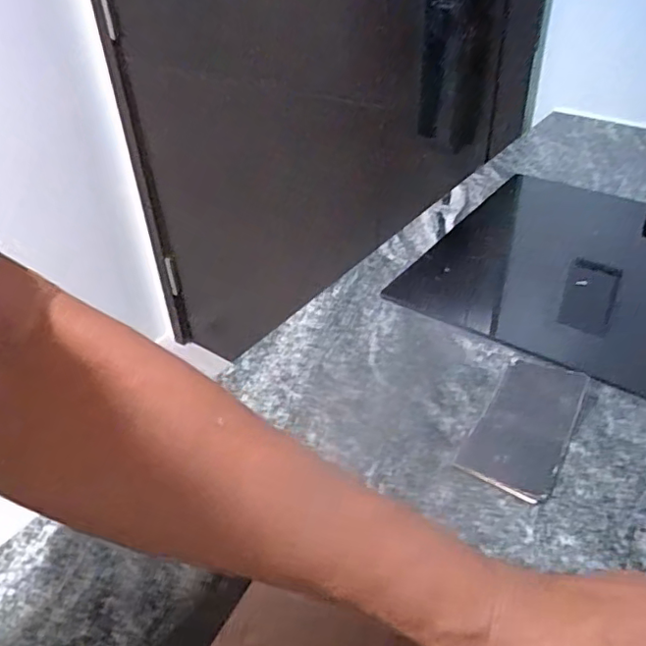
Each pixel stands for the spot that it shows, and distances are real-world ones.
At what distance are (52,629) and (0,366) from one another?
0.510 ft

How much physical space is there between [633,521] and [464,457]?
3.76 inches

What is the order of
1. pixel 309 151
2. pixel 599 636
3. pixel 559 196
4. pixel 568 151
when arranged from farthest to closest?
pixel 309 151, pixel 568 151, pixel 559 196, pixel 599 636

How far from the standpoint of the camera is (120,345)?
23.4 centimetres

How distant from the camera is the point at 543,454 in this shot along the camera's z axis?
0.36 meters

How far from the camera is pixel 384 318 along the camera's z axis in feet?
1.56

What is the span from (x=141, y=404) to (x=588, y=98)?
3.749 feet

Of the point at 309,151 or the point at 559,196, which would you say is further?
the point at 309,151

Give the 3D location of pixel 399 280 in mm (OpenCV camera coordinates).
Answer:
(68, -38, 529)

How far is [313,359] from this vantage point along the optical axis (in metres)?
0.44

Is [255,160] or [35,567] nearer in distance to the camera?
[35,567]

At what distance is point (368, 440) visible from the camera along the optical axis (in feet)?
1.24

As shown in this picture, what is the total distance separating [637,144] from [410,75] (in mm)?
522

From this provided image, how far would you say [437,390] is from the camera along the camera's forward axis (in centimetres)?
40.9

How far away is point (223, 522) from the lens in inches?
9.12

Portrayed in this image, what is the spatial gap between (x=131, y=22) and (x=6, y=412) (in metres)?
1.24

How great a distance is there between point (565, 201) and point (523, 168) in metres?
0.07

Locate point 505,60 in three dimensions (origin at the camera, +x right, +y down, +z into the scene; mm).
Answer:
(338, -487, 1097)

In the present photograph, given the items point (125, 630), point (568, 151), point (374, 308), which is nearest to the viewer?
point (125, 630)

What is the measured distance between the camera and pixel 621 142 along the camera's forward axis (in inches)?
29.53

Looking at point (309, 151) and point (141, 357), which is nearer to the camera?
point (141, 357)

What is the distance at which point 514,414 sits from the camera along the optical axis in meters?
0.39

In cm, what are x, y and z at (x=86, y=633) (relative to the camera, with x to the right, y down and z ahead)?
(-11.5, 15.1, 28.8)
